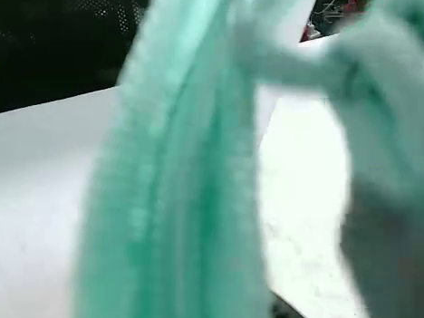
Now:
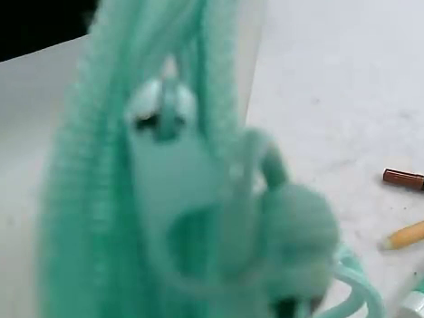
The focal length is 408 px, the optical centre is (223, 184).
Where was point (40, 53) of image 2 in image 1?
[71, 102]
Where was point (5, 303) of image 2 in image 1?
out of view
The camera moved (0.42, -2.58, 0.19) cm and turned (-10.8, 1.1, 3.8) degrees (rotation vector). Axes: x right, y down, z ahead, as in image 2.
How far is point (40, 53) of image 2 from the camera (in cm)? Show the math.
Match in image 1: (71, 102)
Lens distortion: small
Corrected for the turn = (71, 102) rotated by (10.8, -1.1, -3.8) degrees = (45, 28)
Shift in y = 28 - 53 = -25 px
Pixels from centre = 28 - 184 = -156 px
Depth = (focal length · move down - pixels from centre · move ahead) / shift = (408 · (-2.58) - (-156) · 0.19) / (-25) = (-1052.64 - (-29.64)) / (-25) = -1023 / (-25) = 40.9 cm
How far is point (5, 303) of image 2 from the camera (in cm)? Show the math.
Match in image 1: out of view, so can't triangulate
Depth ≈ 26.2 cm
